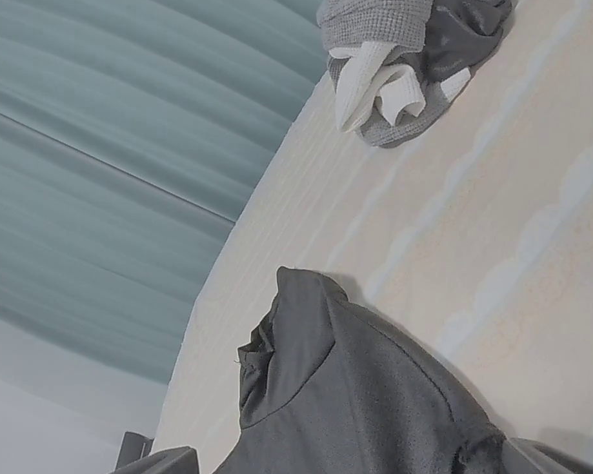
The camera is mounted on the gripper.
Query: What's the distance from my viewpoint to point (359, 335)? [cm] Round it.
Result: The depth is 18cm.
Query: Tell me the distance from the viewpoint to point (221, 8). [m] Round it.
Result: 1.28m.
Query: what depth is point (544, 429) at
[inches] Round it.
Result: It's 3in away.
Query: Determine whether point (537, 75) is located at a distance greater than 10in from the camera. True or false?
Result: false
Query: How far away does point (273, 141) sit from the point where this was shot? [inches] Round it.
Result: Approximately 61in.
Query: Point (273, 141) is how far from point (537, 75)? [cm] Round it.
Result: Roughly 146cm.
